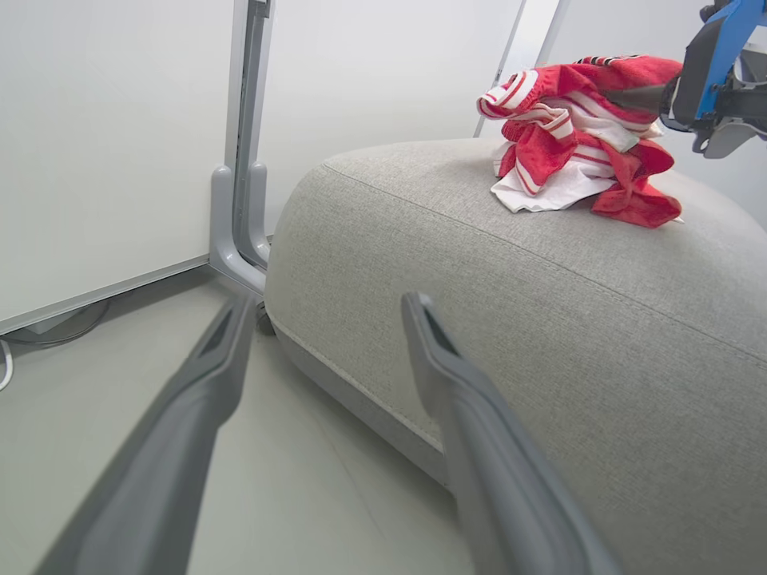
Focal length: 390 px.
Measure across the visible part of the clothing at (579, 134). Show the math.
Actual size ≈ 13.3 cm
Edges: (579, 61), (579, 199)
Apparent size = 199 − 61 = 138 px
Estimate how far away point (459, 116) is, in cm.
127.2
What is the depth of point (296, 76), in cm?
67.5
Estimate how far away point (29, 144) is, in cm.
41.4
